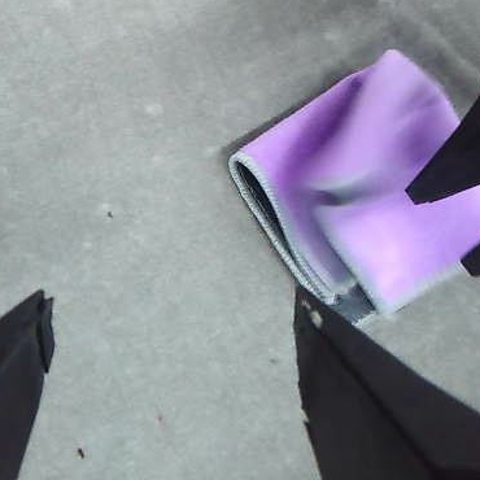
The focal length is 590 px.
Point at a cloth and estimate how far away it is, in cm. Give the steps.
Location: (323, 180)
Edge pixels: (315, 100), (432, 284)
Apparent span = sqrt((432 - 315)**2 + (284 - 100)**2) = 218 px
Actual span ~ 12.8 cm
Depth = focal length * actual span / apparent span = 590 * 12.8 / 218 = 34.6 cm
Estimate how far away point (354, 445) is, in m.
0.094
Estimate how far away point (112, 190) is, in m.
0.346
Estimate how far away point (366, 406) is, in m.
0.089
